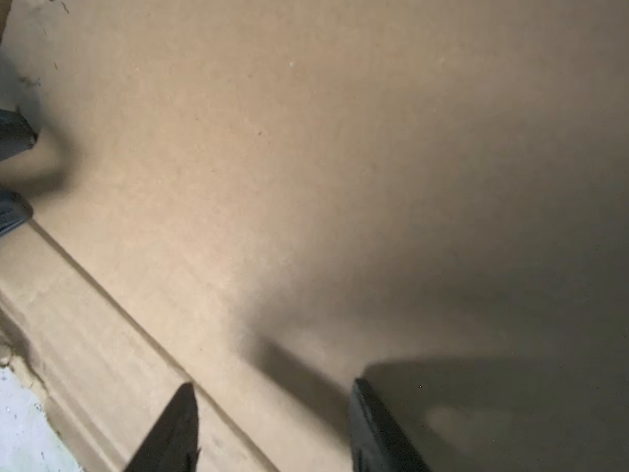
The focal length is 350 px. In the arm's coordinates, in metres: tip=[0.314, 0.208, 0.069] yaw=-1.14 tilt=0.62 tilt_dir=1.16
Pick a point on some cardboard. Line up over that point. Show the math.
Cardboard: pixel (389, 106)
Going straight down, the gripper lands at: (283, 378)
Error right in the image ≈ 0.031 m
Error up in the image ≈ 0.073 m
Image right, in the arm's axes = (cos(yaw), sin(yaw)) = (cos(-1.14), sin(-1.14)) = (0.418, -0.909)
Image up, in the arm's axes = (-sin(yaw), cos(yaw)) = (0.909, 0.418)
Move = error right * image right + error up * image up = 0.031 * (0.418, -0.909) + 0.073 * (0.909, 0.418) = (0.079, 0.002) m
Goal = tip + move = (0.314, 0.208) + (0.079, 0.002) = (0.393, 0.210) m
Length of the move = sqrt(0.079^2 + 0.002^2) = 0.079 m
Already lined up (within 0.02 m)? 0.079 >= 0.02, so no
